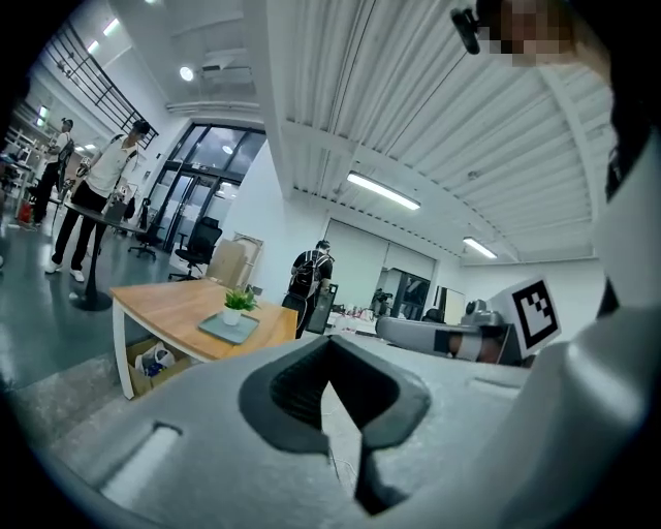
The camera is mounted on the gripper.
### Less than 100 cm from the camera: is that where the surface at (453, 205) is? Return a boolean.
False

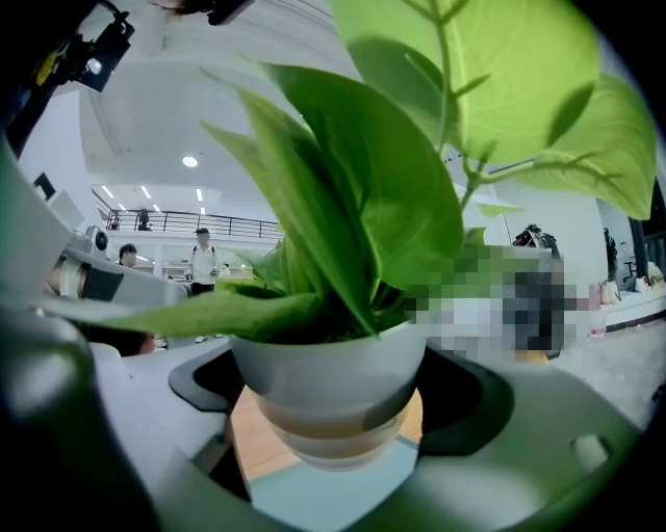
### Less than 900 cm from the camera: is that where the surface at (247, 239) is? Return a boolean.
True

